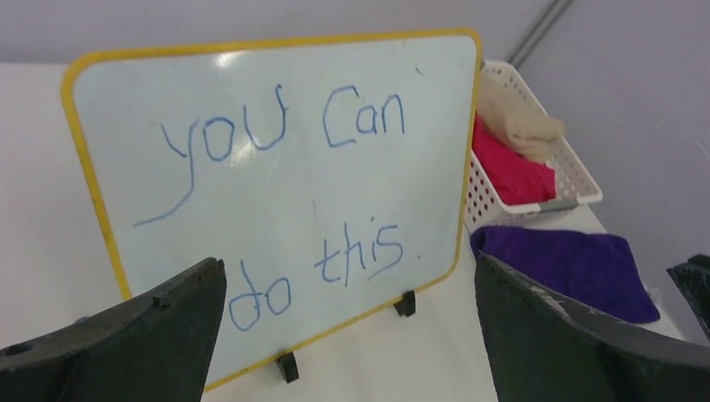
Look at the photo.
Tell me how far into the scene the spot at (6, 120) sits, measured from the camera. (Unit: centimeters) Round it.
Its depth is about 46 cm.
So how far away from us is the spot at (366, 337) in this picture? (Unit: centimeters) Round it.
About 46 cm.
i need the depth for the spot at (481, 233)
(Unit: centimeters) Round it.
59 cm or so.
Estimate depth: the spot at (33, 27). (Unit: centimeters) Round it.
Somewhere near 49 cm.
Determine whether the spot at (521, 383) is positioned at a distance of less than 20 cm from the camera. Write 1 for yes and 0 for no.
1
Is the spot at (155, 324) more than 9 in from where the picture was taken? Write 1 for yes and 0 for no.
0
